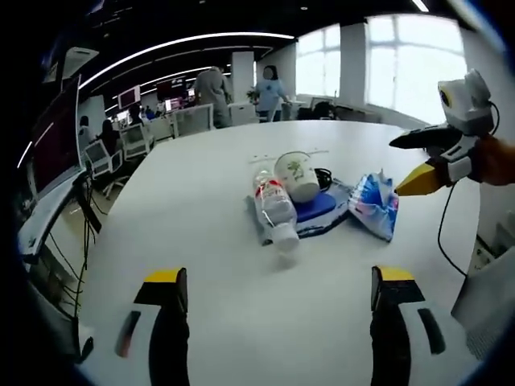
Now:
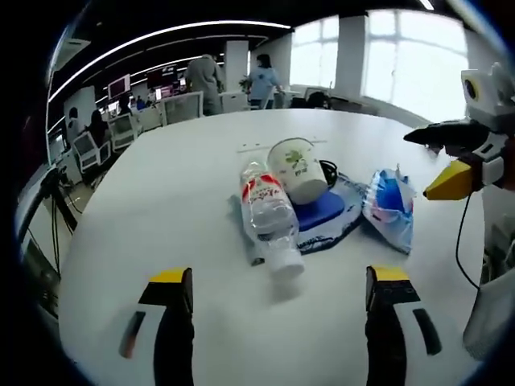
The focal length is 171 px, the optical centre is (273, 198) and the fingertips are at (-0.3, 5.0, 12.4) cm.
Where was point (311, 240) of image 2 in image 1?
[306, 228]
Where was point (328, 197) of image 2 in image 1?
[323, 197]
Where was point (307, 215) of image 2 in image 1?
[304, 210]
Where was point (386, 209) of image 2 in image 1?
[366, 203]
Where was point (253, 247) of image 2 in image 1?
[263, 231]
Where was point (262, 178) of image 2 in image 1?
[270, 182]
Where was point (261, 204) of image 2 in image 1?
[269, 201]
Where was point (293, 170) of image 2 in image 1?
[293, 176]
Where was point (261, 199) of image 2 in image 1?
[270, 197]
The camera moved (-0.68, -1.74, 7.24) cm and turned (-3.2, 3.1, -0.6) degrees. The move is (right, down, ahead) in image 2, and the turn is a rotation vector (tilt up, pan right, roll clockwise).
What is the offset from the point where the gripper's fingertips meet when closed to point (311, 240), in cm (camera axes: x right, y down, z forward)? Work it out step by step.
In image 1: (306, 228)
Lens distortion: small
Corrected for the turn = (306, 228) rotated by (3.2, -3.1, 0.6) degrees = (296, 218)
Disparity in y = 218 - 240 = -22 px
Pixels from centre = 218 - 198 = 20 px
Depth = (focal length · move down - pixels from centre · move ahead) / disparity = (171 · (-1.74) - 20 · 7.24) / (-22) = (-297.54 - 144.8) / (-22) = -442.34 / (-22) = 20.1 cm
Right of the camera = (x - centre x) · depth / focal length = (311 - 273) · 20.1 / 171 = 4.5 cm
Down from the camera = (y - centre y) · depth / focal length = (240 - 198) · 20.1 / 171 = 4.9 cm
From the fingertips = (right, down, depth) - fingertips = (4.5, 4.9, 20.1) - (-0.3, 5.0, 12.4) = (4.8, -0.1, 7.7) cm
Between the fingers? no
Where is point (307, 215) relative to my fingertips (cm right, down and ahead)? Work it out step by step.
In image 1: (304, 210)
Lens distortion: too large to triangulate
Estimated depth ≈ 22.4 cm
Right of the camera = (x - centre x) · depth / focal length = (307 - 273) · 22.4 / 171 = 4.5 cm
Down from the camera = (y - centre y) · depth / focal length = (215 - 198) · 22.4 / 171 = 2.2 cm
From the fingertips = (right, down, depth) - fingertips = (4.5, 2.2, 22.4) - (-0.3, 5.0, 12.4) = (4.8, -2.8, 10.0) cm
Between the fingers? no
